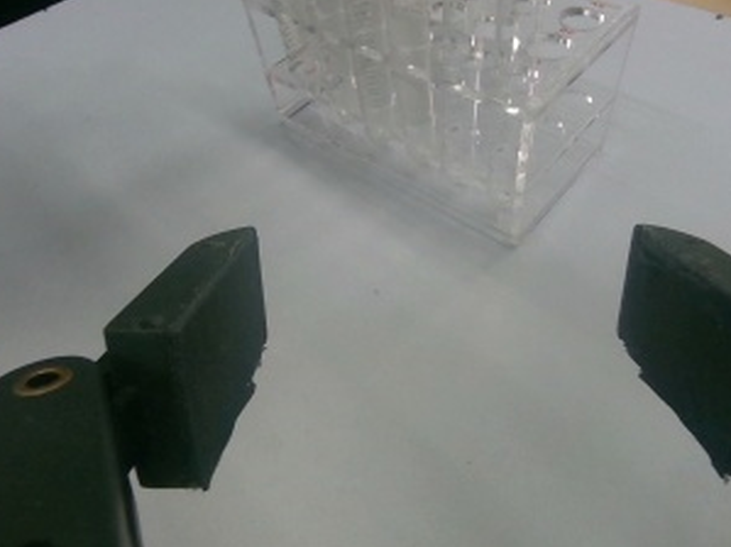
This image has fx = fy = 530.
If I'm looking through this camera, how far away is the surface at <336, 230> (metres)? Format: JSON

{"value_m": 0.246}

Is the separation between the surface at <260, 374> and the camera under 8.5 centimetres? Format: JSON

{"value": false}

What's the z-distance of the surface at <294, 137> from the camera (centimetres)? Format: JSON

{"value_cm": 29.0}

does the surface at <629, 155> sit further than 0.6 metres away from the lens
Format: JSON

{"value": false}

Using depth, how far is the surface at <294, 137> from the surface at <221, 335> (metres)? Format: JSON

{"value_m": 0.223}

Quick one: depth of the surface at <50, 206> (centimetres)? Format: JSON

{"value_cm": 28.0}

